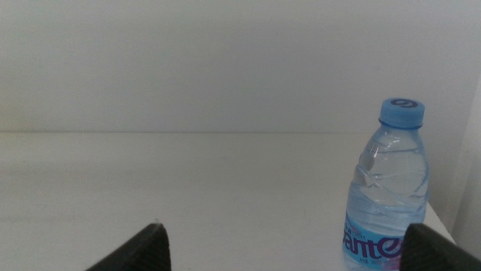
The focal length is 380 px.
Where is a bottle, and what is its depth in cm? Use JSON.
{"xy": [387, 196], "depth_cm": 29.8}
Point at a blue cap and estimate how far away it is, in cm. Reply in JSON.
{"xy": [402, 110], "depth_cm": 27.4}
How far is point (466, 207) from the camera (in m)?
0.624
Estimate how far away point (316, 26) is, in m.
0.565
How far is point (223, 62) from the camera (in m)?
0.593
